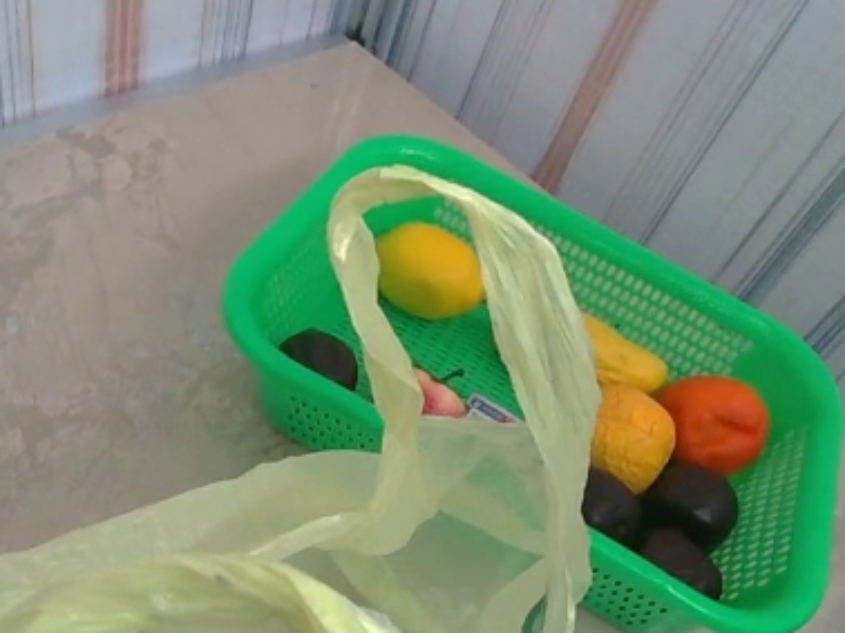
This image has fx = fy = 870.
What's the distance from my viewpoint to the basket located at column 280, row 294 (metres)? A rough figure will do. 0.55
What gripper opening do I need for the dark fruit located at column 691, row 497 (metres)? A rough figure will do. 0.05
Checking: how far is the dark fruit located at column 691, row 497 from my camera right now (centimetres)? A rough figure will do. 55
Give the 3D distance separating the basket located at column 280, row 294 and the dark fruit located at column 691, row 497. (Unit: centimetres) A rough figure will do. 29
